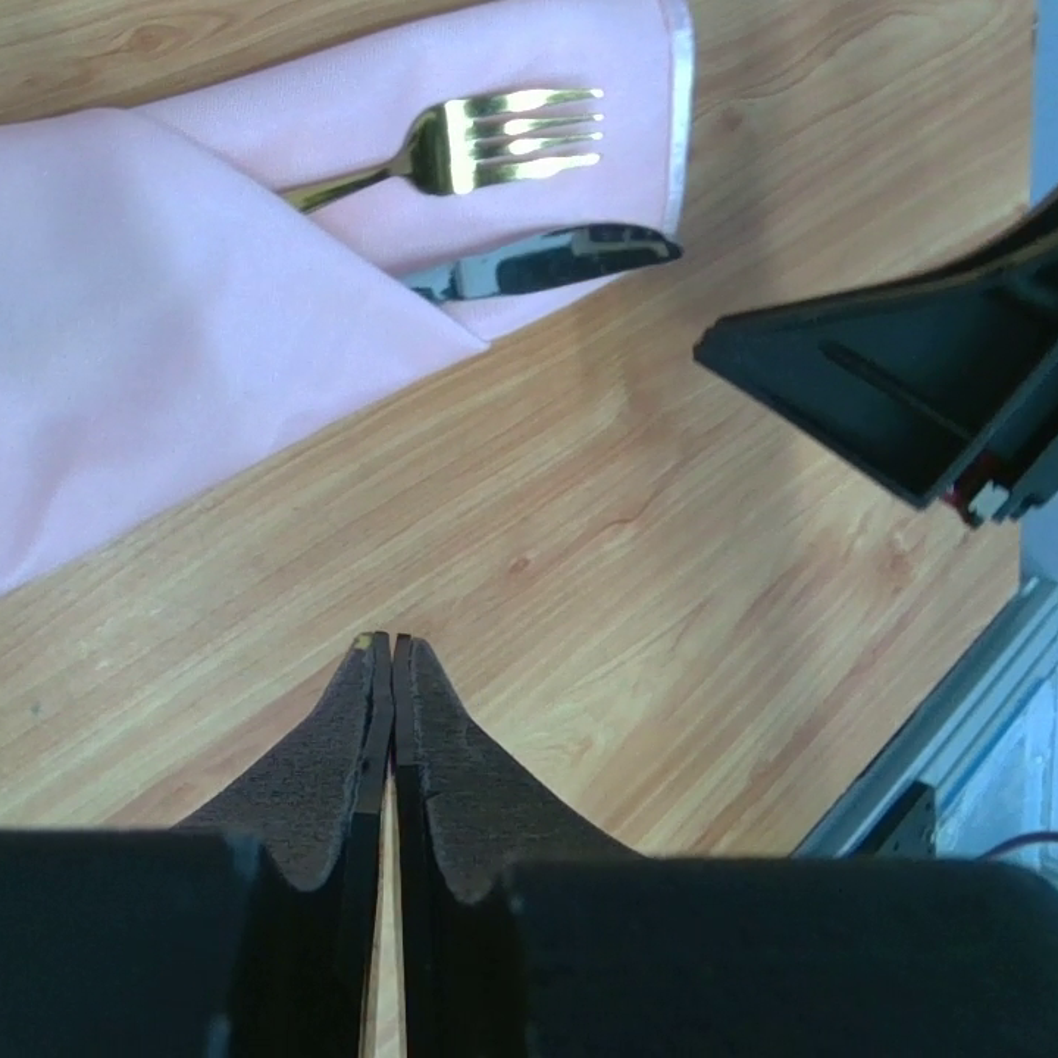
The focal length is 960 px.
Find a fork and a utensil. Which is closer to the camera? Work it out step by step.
Fork: pixel (472, 149), depth ≈ 25.1 cm
Utensil: pixel (589, 252), depth ≈ 28.4 cm
Depths: 25.1 < 28.4
Closer to the camera: fork
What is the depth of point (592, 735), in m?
0.376
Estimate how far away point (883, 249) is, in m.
0.434
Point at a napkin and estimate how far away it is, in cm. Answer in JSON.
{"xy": [53, 321], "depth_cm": 18.9}
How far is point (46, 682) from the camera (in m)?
0.232
